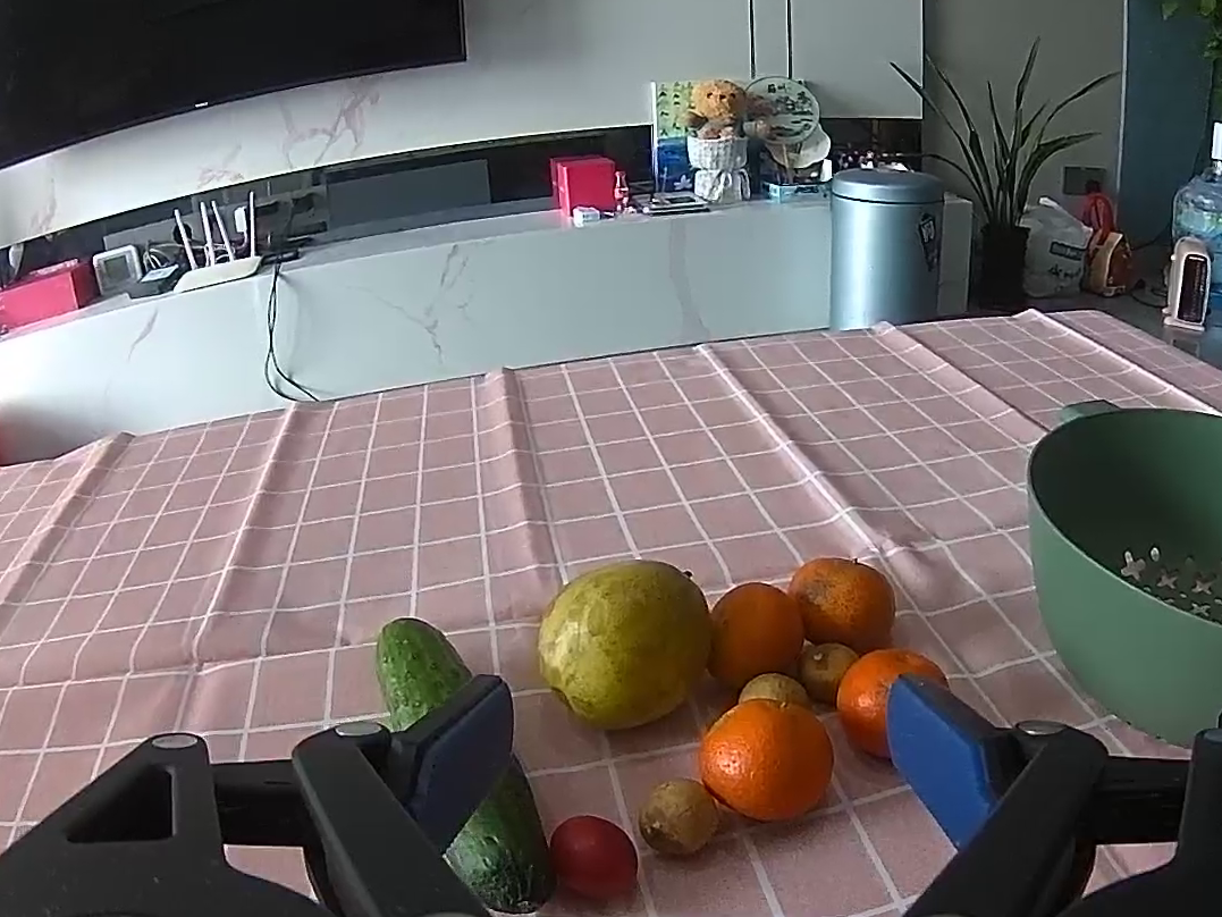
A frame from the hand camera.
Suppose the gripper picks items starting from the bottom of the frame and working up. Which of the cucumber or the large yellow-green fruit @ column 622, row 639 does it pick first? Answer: the cucumber
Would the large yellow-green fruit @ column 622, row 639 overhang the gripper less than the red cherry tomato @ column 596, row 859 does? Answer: no
